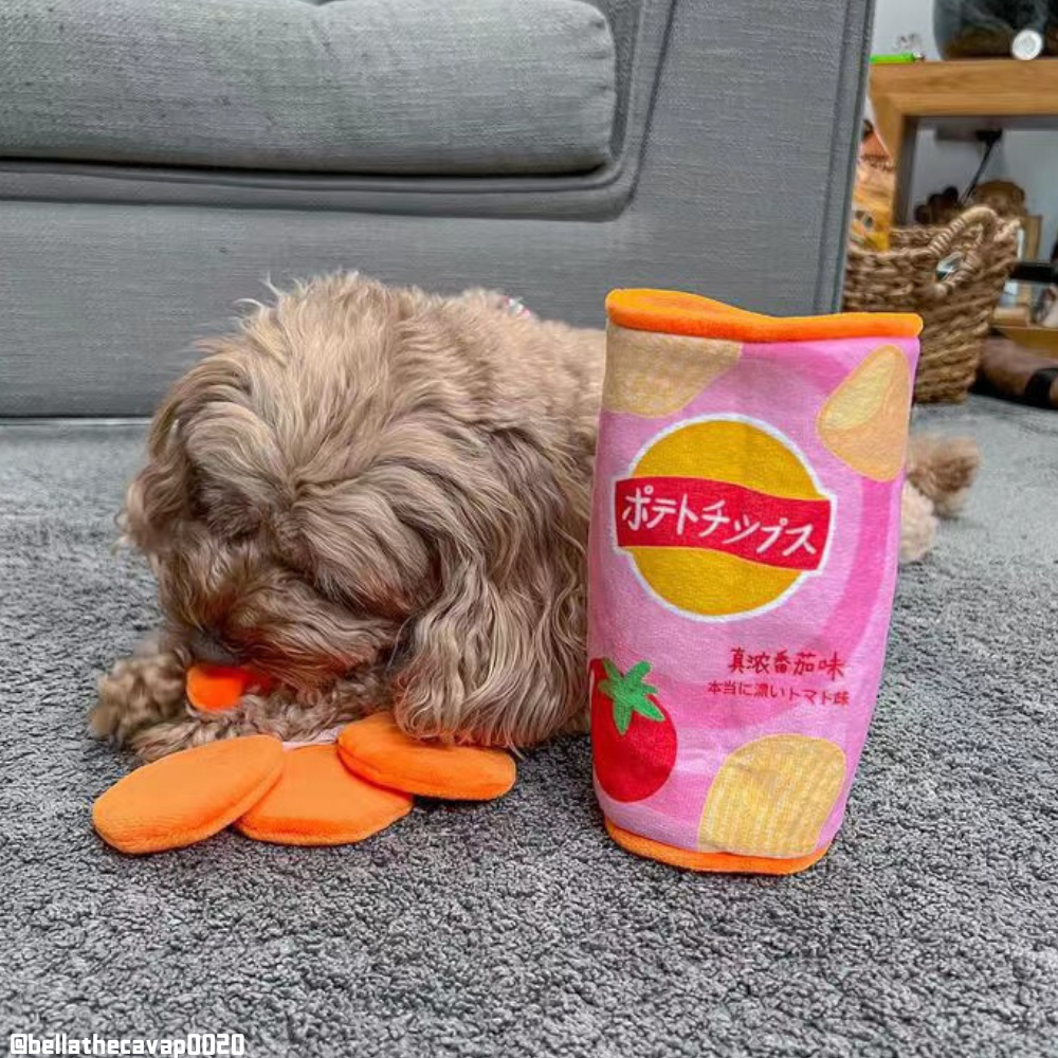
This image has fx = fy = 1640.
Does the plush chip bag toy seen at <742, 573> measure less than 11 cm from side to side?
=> no
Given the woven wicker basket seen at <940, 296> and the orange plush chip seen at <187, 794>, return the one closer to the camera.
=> the orange plush chip
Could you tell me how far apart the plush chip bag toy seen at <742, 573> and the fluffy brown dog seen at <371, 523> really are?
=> 19.2 cm
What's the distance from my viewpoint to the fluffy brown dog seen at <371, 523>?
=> 82.7 cm
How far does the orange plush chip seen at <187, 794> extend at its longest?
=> 9.9 cm
